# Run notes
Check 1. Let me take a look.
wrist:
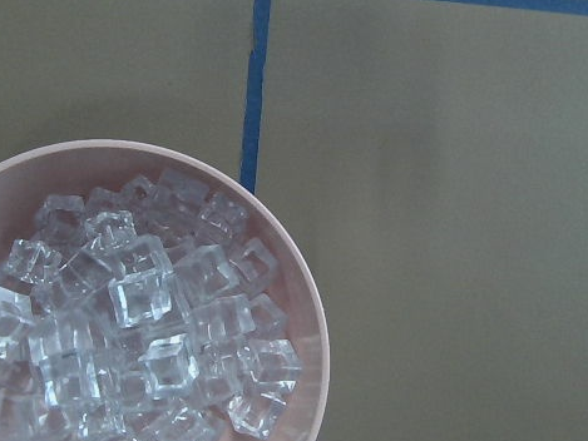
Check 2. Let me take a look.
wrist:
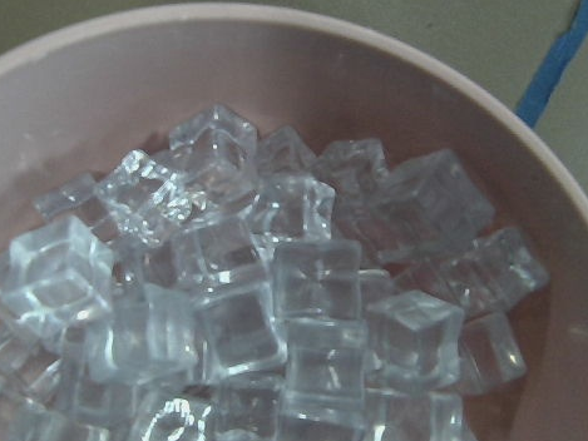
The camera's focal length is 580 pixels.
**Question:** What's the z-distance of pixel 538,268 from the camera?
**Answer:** 15.6 cm

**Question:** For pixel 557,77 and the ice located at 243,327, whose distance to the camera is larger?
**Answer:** Pixel 557,77

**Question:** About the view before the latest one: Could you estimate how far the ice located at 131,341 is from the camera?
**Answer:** 29.1 cm

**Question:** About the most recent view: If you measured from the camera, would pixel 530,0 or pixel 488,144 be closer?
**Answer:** Pixel 488,144

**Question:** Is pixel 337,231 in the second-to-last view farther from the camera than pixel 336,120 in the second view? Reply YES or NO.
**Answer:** YES

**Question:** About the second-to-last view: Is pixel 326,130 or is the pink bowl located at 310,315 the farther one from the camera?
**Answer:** Pixel 326,130

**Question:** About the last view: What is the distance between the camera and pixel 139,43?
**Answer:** 13.0 cm

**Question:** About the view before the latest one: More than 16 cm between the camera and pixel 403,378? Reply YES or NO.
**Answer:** YES

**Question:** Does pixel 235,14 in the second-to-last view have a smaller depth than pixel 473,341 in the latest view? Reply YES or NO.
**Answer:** NO

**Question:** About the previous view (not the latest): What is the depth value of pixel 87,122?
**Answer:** 34.5 cm

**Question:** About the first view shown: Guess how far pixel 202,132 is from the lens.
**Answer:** 35.1 cm

